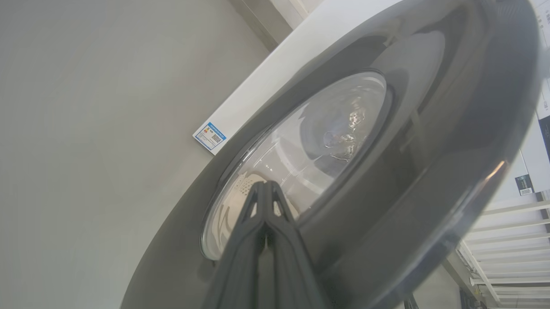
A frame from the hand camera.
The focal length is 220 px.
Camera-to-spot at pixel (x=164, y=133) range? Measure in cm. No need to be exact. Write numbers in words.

Sixty-four centimetres.

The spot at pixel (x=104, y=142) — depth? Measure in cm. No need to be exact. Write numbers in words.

Fifty-three centimetres.

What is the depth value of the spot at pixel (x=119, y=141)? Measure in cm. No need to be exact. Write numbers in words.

Fifty-six centimetres.

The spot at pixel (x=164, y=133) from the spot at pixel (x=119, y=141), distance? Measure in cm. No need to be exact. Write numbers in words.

Twelve centimetres.

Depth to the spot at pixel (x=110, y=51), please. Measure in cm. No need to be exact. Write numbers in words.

Sixty-two centimetres.

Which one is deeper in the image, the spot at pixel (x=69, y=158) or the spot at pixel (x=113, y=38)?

The spot at pixel (x=113, y=38).

